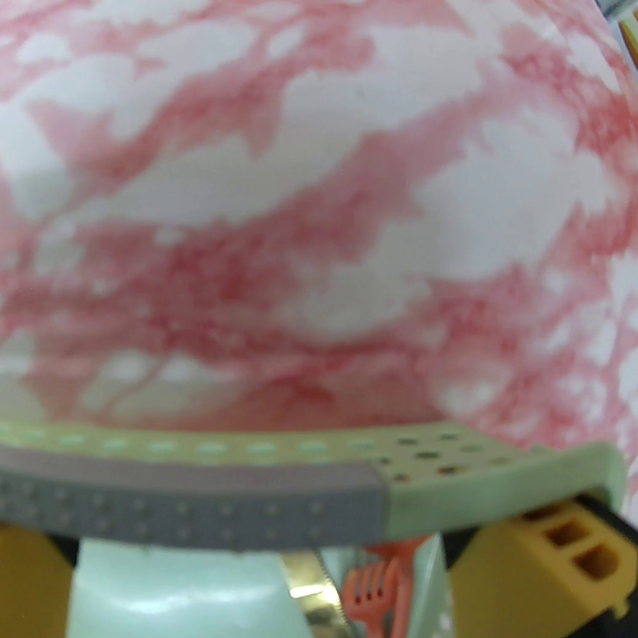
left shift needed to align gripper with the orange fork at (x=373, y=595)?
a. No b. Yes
a.
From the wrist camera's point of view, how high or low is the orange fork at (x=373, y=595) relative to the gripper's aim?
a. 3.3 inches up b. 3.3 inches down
b.
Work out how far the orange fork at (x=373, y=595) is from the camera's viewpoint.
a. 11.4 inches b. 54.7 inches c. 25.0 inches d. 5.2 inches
d.
